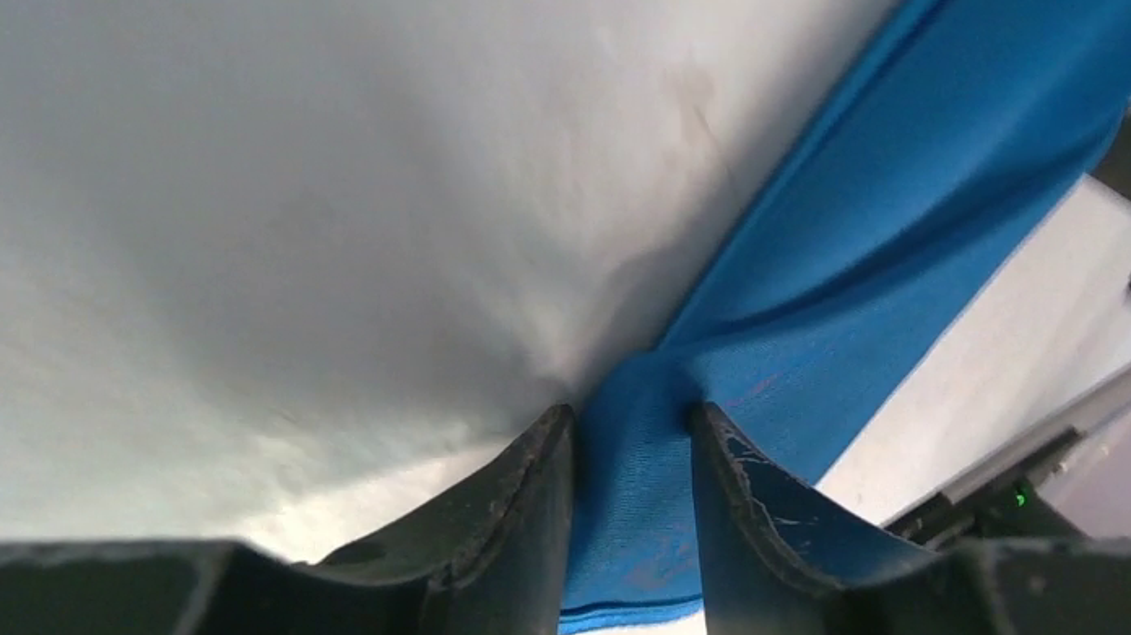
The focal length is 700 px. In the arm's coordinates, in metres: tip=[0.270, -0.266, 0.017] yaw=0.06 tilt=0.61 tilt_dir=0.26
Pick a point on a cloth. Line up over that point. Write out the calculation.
Cloth: at (964, 124)
Spot straight below the gripper: (623, 414)
Gap right in the picture ≈ 0.080 m
Gap up in the picture ≈ 0.048 m
Picture right, in the arm's axes = (cos(yaw), sin(yaw)) = (cos(0.06), sin(0.06)) = (0.998, 0.060)
Picture up, in the arm's axes = (-sin(yaw), cos(yaw)) = (-0.060, 0.998)
Move = gap right * picture right + gap up * picture up = 0.080 * (0.998, 0.060) + 0.048 * (-0.060, 0.998) = (0.077, 0.053) m
Target = tip + move = (0.270, -0.266) + (0.077, 0.053) = (0.347, -0.213) m
Distance to move = sqrt(0.077^2 + 0.053^2) = 0.093 m
Lined up to begin with (within 0.02 m)? 0.093 >= 0.02, so no
